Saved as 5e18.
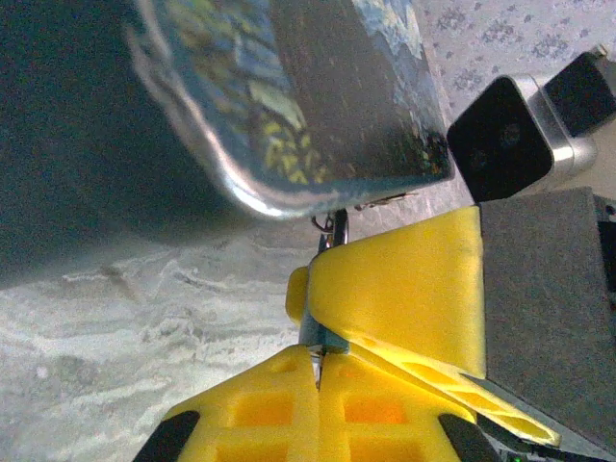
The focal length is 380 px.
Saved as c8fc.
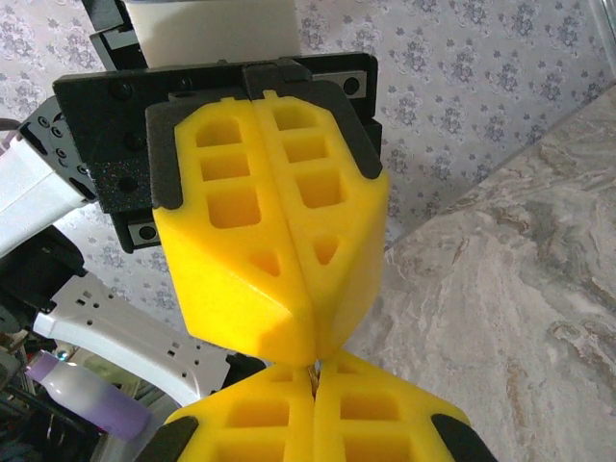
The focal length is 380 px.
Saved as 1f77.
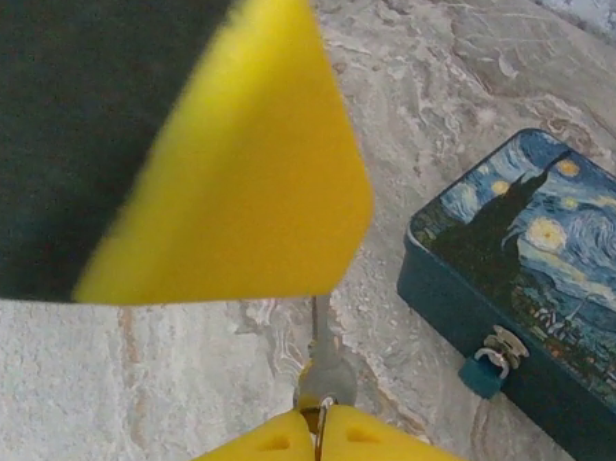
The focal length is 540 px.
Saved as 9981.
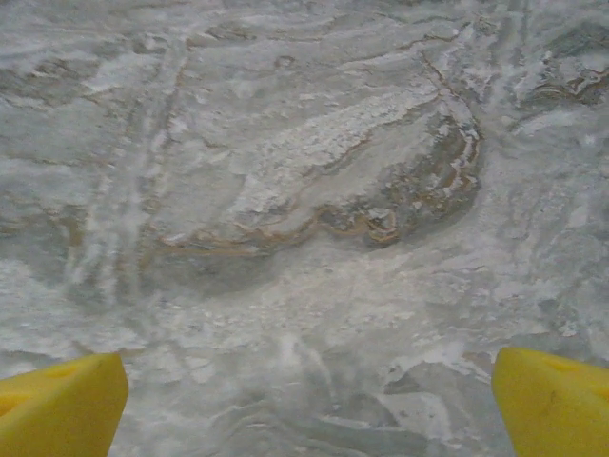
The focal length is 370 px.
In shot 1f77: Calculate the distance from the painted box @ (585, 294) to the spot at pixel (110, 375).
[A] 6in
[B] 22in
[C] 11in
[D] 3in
C
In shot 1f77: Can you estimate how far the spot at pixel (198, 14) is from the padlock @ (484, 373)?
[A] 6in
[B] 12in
B
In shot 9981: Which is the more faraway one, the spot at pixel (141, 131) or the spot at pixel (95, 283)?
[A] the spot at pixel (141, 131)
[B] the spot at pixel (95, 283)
A
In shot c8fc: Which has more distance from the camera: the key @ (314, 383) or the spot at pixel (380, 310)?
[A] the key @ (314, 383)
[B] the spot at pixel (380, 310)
B
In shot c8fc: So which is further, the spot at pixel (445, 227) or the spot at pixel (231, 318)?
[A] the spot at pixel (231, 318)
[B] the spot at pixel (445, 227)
B
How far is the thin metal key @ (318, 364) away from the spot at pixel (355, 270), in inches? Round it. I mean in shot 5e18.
1in
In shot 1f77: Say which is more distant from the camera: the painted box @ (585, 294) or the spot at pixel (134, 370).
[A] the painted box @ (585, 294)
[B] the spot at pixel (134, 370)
B
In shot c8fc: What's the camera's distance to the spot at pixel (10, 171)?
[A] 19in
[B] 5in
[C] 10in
C
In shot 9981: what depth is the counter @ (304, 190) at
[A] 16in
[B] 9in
B
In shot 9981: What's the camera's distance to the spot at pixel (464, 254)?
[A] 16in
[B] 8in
B
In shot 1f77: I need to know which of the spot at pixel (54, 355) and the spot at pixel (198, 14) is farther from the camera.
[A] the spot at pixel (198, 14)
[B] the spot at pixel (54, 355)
B
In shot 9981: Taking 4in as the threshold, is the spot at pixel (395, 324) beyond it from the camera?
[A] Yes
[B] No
A
